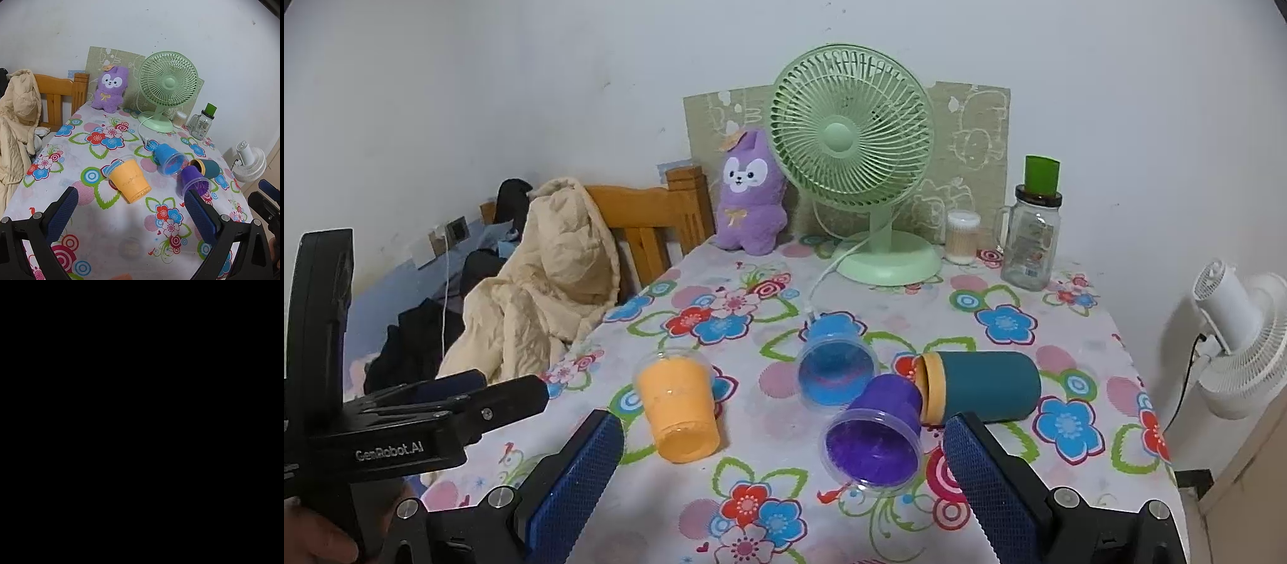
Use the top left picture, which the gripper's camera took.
[INFO] more remote of the blue cup seen at [168, 159] and the orange cup seen at [129, 180]: the blue cup
[INFO] depth reading for the floral tablecloth seen at [107, 232]: 7.4 inches
[INFO] which farther the small container seen at [179, 119] or the green lid seen at [210, 109]: the small container
[INFO] the purple cup seen at [192, 180] vs the green desk fan seen at [166, 91] closest: the purple cup
[INFO] camera-to-purple plush toy seen at [110, 92] distance: 21.2 inches
[INFO] the point at [137, 43]/the point at [103, 220] closer to camera: the point at [103, 220]
